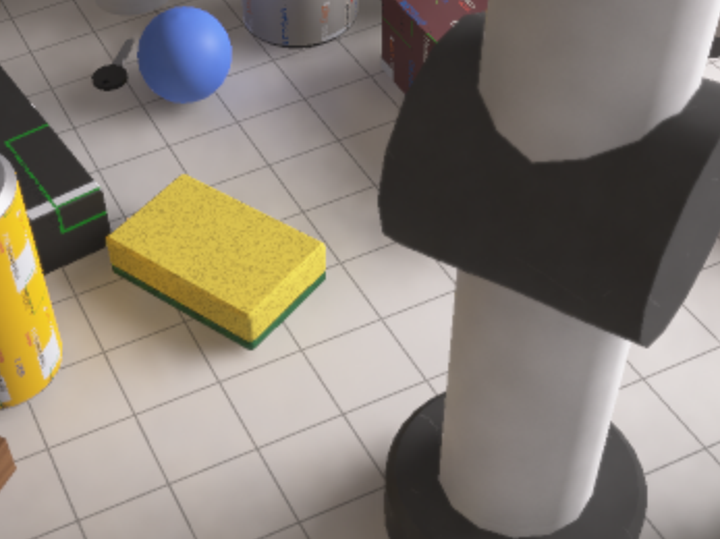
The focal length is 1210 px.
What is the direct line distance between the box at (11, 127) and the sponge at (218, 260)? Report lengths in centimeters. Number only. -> 15.3
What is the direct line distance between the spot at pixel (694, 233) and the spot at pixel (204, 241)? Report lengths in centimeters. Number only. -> 30.3
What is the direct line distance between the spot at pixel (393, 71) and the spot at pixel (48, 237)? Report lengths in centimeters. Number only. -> 24.2
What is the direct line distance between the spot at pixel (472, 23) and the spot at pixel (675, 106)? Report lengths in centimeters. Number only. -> 6.9
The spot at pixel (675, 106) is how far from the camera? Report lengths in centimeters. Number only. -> 35.2
